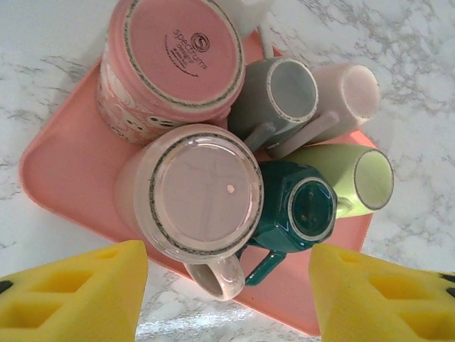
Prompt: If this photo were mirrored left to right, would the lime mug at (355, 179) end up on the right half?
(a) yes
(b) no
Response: (b)

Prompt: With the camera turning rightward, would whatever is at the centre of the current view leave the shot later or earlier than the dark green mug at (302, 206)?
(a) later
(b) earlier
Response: (b)

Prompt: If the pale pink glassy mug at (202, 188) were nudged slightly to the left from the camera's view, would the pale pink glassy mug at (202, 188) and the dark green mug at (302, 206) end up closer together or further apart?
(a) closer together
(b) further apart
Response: (b)

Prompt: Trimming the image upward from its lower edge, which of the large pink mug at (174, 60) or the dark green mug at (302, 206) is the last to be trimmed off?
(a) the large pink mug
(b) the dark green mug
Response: (a)

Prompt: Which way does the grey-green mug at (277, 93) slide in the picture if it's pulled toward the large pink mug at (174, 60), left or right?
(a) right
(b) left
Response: (b)

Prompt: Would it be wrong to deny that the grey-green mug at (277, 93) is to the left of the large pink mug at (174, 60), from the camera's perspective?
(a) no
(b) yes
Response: (a)

